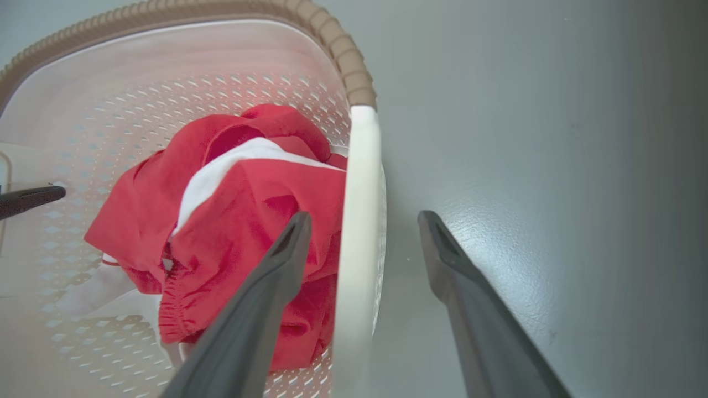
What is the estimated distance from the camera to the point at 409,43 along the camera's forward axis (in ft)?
0.825

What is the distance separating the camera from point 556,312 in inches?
7.54

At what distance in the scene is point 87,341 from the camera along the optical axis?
7.79 inches

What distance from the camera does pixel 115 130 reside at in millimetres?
217

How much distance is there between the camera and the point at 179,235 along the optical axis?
0.135m

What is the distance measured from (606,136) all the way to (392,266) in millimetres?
188

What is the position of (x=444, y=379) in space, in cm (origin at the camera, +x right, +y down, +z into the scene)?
(7.3, 14.4, 21.1)

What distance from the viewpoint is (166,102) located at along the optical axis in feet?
0.672

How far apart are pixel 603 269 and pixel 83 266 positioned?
404 mm

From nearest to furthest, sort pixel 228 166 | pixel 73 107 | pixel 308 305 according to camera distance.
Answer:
1. pixel 228 166
2. pixel 308 305
3. pixel 73 107

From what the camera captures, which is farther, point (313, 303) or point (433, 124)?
point (433, 124)

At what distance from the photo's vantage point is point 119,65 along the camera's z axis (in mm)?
171

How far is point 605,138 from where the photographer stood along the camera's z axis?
0.193m

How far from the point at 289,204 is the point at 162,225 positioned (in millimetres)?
80

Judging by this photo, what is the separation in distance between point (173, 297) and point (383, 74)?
0.241m

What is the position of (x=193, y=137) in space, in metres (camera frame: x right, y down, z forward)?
(-0.092, -0.035, 0.156)

